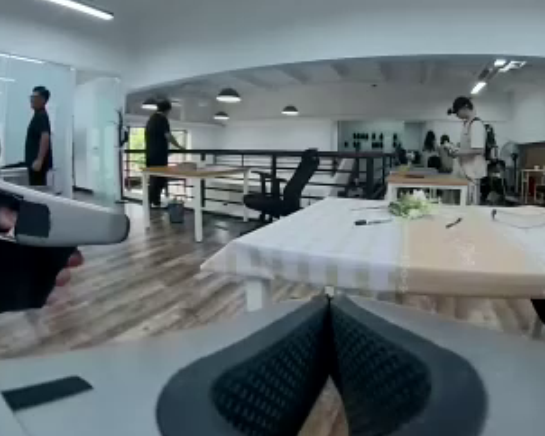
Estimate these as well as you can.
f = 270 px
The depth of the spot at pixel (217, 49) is 3.8 m.
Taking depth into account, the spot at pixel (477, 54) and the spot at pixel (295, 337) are 3.7 m apart.
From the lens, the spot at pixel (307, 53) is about 3.2 m away.
